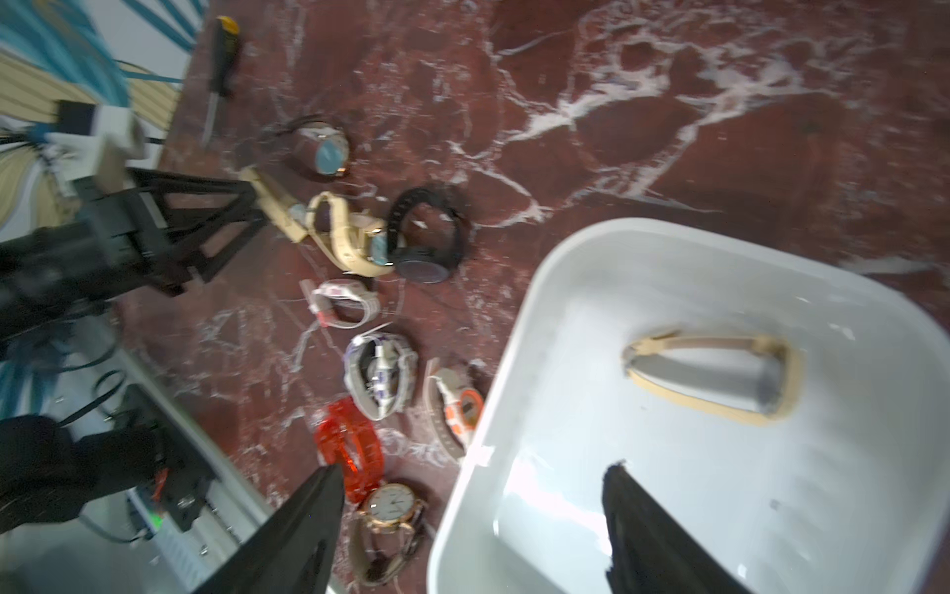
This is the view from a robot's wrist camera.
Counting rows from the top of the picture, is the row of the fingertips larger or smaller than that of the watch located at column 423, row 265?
larger
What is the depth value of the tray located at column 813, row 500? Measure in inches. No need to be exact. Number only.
7
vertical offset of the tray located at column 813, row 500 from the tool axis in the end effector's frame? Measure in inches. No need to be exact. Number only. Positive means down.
3
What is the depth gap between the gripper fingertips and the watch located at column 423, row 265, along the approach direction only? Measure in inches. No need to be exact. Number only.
7
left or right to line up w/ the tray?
right
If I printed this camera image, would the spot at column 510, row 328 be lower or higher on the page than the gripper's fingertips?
higher
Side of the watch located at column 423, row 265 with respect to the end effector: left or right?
left
